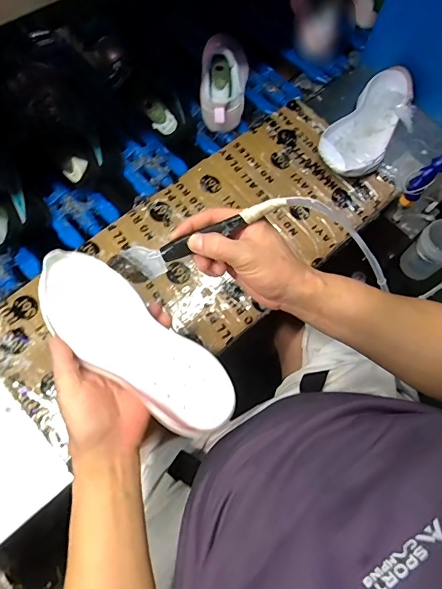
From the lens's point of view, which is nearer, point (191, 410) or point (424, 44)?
point (191, 410)

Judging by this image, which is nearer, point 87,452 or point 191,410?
point 87,452

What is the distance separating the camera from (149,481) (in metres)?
0.586

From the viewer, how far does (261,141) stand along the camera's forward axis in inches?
26.01

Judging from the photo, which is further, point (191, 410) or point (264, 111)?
point (264, 111)

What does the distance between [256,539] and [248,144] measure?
54.4cm

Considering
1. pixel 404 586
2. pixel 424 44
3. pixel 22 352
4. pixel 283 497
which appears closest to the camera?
pixel 404 586

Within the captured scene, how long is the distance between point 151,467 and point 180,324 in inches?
8.04

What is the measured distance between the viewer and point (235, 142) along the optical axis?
2.146ft

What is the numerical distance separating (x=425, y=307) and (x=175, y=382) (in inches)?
10.42

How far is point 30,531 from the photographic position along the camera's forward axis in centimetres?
60.2

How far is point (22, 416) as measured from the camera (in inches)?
20.48

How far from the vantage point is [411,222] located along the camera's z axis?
68.9 cm

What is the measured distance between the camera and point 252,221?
391mm

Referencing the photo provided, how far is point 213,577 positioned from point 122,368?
198 millimetres

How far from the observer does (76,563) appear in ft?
1.232

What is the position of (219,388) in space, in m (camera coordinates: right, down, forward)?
(-0.001, 0.098, 0.446)

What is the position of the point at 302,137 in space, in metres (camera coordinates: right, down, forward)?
(0.136, -0.264, 0.668)

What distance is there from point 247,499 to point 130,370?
6.60 inches

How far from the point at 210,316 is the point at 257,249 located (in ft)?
0.689

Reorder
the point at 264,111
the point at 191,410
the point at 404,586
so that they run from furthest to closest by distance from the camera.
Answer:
the point at 264,111 > the point at 191,410 > the point at 404,586

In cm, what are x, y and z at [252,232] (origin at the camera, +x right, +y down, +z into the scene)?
(3.1, -6.0, 39.3)

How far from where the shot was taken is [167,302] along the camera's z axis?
57.2cm
